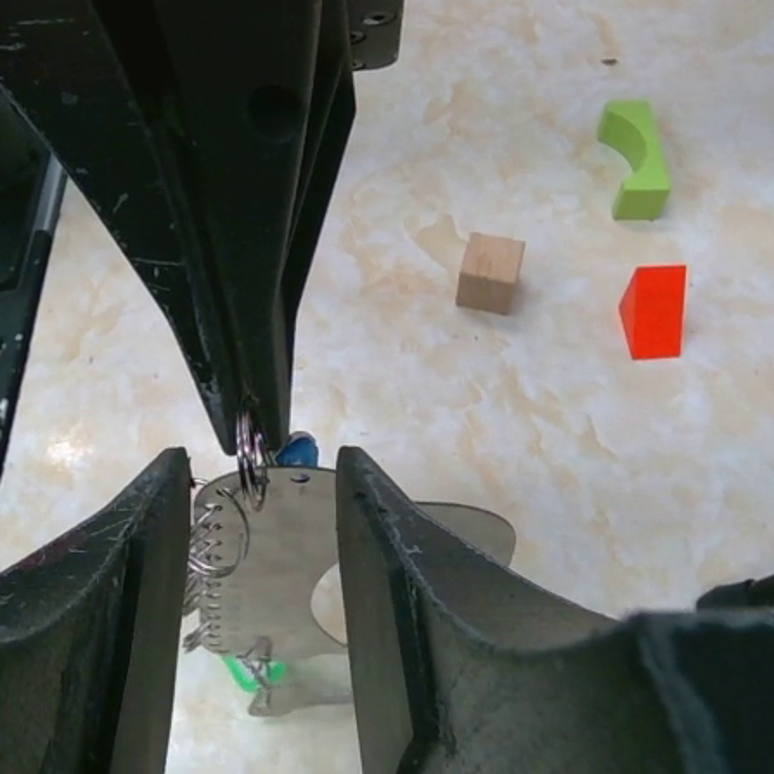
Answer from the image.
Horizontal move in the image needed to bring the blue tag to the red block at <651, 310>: right.
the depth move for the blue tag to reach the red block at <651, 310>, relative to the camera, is farther
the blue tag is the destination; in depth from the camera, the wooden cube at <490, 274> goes closer
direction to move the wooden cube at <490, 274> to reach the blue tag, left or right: left
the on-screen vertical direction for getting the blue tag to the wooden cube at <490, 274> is up
